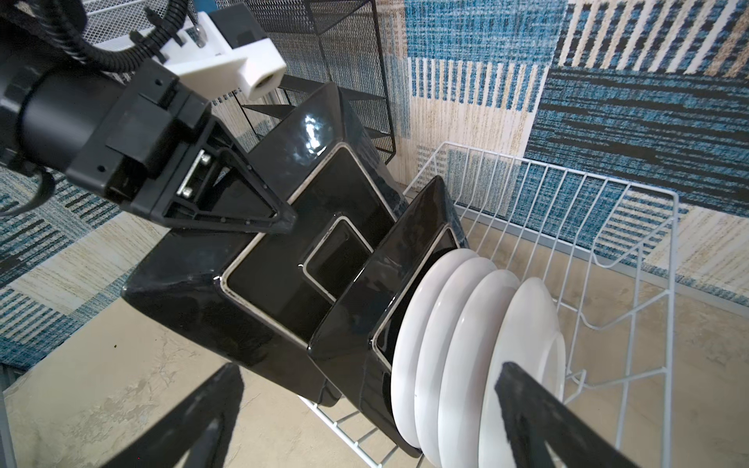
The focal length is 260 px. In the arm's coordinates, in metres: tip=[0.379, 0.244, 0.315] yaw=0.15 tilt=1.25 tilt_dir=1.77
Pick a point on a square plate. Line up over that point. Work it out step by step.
Square plate: at (194, 291)
Where the gripper would land: below the image
Offset right in the image ≈ -0.125 m
Offset up in the image ≈ 0.065 m
Image right, in the arm's axes = (cos(yaw), sin(yaw)) = (cos(0.15), sin(0.15)) = (0.989, 0.149)
Image up, in the arm's axes = (-sin(yaw), cos(yaw)) = (-0.149, 0.989)
Move = offset right * image right + offset up * image up = -0.125 * (0.989, 0.149) + 0.065 * (-0.149, 0.989) = (-0.133, 0.046) m
Goal = tip + move = (0.379, 0.244) + (-0.133, 0.046) = (0.246, 0.290) m
Distance to move = sqrt((-0.133)^2 + 0.046^2) = 0.141 m
Lined up to begin with (within 0.02 m)? 0.141 >= 0.02, so no
